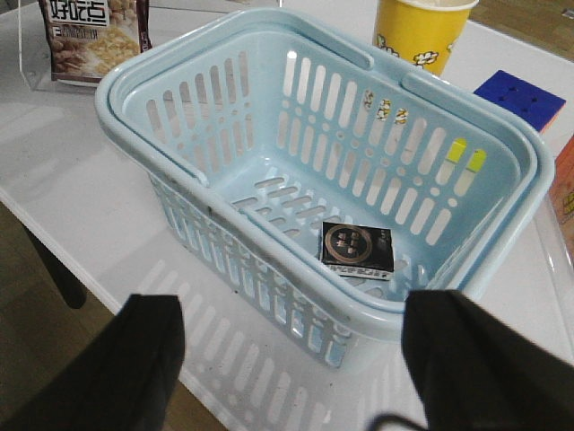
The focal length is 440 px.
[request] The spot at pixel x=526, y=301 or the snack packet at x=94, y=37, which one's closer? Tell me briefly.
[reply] Should be the spot at pixel x=526, y=301.
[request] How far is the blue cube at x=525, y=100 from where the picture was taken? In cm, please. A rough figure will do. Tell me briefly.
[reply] Roughly 53 cm from the viewpoint.
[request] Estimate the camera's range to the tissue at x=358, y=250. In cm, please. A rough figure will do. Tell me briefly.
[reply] It's about 45 cm away.
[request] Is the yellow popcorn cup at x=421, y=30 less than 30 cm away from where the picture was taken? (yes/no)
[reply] no
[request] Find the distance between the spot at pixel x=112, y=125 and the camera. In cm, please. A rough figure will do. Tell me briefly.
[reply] Looks like 32 cm.
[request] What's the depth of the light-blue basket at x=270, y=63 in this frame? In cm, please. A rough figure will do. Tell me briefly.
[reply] Looks like 46 cm.
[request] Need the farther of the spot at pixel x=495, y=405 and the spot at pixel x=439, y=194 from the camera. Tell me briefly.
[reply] The spot at pixel x=439, y=194 lies farther out.
